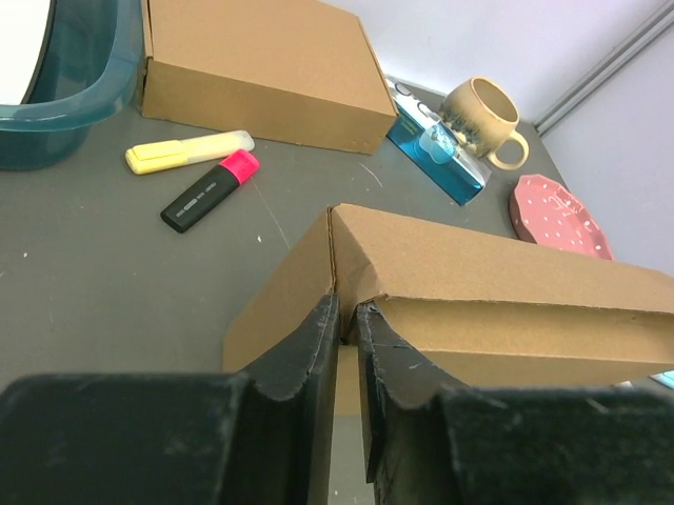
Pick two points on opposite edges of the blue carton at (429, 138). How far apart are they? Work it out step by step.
Real span ~ 5.8 cm
Opposite edges: (411, 158), (443, 124)
Span in the image = sqrt((443 - 411)**2 + (158 - 124)**2) = 47 px
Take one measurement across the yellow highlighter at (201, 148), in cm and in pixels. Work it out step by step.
Real span ~ 11.8 cm
Opposite edges: (127, 161), (253, 140)
Span in the image = sqrt((253 - 127)**2 + (161 - 140)**2) = 128 px
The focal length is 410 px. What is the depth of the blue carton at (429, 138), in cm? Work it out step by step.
Depth = focal length * real span / span in the image = 410 * 5.8 / 47 = 50.6 cm
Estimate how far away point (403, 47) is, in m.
0.619
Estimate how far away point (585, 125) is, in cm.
76.6
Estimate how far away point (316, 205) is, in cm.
42.1
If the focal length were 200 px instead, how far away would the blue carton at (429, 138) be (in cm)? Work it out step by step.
Depth = focal length * real span / span in the image = 200 * 5.8 / 47 = 24.7 cm
